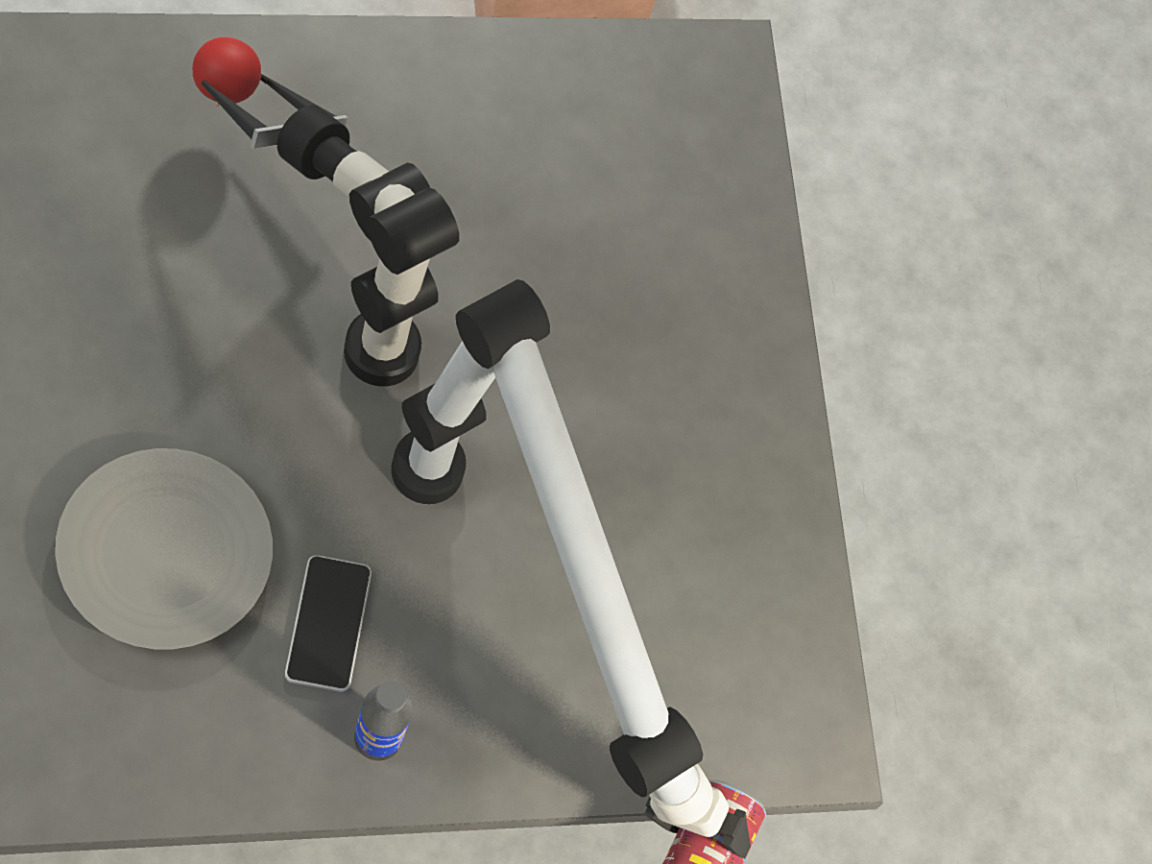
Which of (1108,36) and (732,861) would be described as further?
(1108,36)

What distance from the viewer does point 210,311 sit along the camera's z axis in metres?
2.783

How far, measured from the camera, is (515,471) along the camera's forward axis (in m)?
2.766

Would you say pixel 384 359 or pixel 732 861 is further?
pixel 384 359

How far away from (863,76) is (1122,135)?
0.448 meters

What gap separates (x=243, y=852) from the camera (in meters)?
3.406

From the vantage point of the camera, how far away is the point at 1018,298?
13.002ft

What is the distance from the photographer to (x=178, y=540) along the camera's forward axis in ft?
8.743

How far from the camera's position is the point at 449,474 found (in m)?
2.713

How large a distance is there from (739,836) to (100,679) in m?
0.689

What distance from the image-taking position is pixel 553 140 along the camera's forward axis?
294.4cm

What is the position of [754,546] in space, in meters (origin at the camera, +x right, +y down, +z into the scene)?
(0.200, 0.129, 2.777)

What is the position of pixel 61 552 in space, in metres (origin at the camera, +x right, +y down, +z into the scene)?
(-0.545, 0.128, 2.622)

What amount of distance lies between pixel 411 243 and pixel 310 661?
473 millimetres

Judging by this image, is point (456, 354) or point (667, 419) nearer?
point (456, 354)

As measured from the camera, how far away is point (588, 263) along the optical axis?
2.886 m

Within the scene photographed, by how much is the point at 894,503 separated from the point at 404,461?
1268mm
